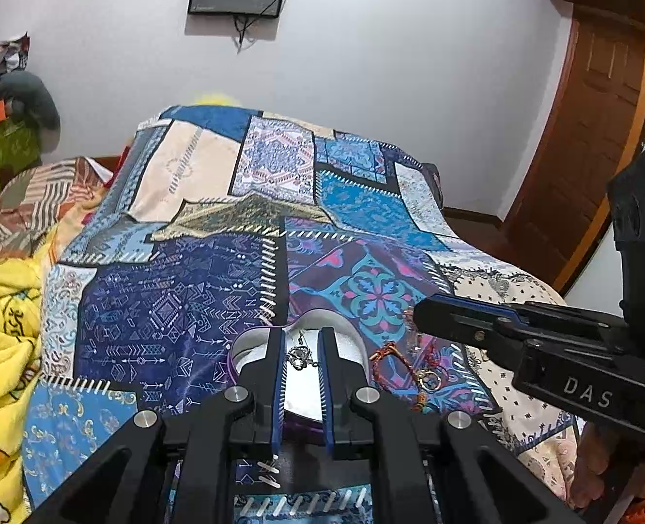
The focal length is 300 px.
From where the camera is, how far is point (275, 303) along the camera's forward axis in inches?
9.91

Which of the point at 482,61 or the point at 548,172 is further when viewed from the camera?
the point at 548,172

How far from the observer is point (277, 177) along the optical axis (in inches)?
23.12

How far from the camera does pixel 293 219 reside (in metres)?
0.37

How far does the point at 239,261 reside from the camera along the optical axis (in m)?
0.29

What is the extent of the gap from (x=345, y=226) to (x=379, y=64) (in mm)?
1248

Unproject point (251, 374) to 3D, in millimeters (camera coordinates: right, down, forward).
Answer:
(-23, 37, 90)

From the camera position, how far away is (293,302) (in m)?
0.26

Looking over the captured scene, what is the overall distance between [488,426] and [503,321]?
17.3 cm

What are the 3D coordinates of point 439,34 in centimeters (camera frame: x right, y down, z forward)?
(64.2, -119.3, 113.4)

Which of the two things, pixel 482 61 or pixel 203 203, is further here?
pixel 482 61

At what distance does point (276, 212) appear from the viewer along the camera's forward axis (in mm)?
388

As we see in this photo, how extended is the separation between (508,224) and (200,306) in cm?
233.7

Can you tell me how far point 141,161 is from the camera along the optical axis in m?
0.45

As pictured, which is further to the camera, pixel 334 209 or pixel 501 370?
pixel 334 209

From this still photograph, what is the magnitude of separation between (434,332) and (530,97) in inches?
88.11

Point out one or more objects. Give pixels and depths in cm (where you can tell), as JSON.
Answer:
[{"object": "red corded bracelet", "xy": [393, 351]}, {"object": "white heart-shaped box", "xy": [249, 352]}, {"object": "bed", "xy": [186, 309], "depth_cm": 22.5}, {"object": "silver pendant", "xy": [300, 357], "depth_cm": 20.1}]

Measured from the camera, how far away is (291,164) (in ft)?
2.06
